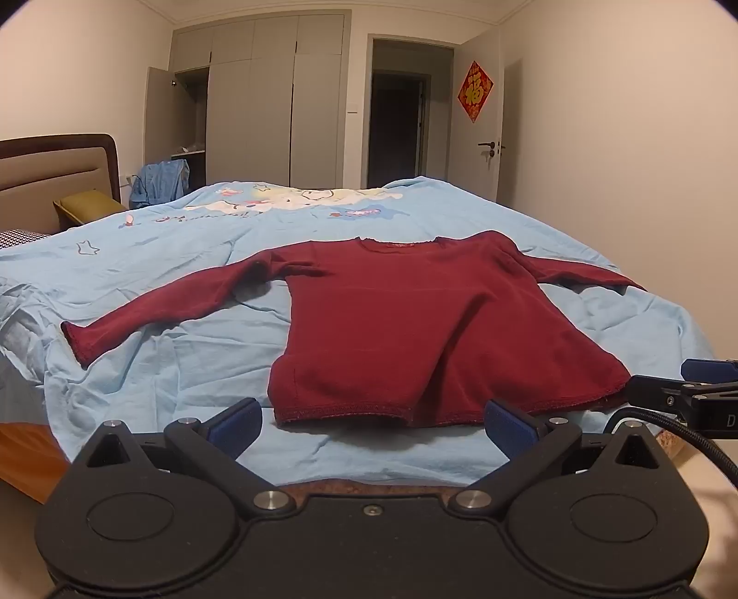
Between the wardrobe at x=272, y=106 and the surface at x=591, y=249, the distance is 9 ft.
A string stretched from the pillow at x=88, y=205 to the blue bedsheet at x=185, y=369 would measure 6 ft.
The blue bedsheet at x=185, y=369 has a depth from the camera of 1 ft.
The estimated depth of the surface at x=102, y=221 from the camera is 3 ft.
The distance between the lens and the surface at x=273, y=43 is 8 ft.
